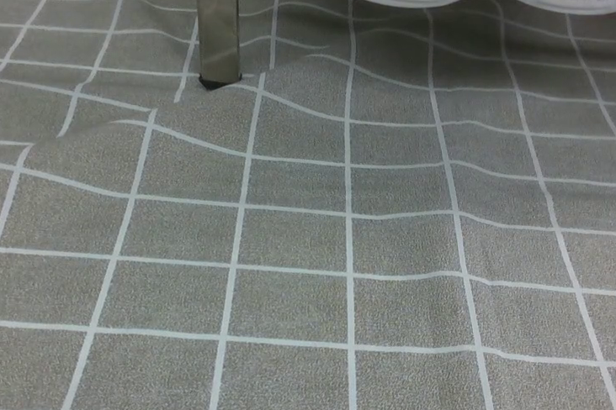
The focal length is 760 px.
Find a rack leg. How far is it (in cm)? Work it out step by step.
Pixel: (220, 35)
Endpoints: (198, 37), (239, 36)
Apparent size = sqrt((239 - 198)^2 + (37 - 36)^2) = 41 px
Physical size: about 2.1 cm
Depth = focal length * physical size / apparent size = 760 * 2.1 / 41 = 38.9 cm
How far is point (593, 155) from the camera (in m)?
0.382
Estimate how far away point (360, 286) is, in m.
0.304
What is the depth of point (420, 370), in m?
0.275
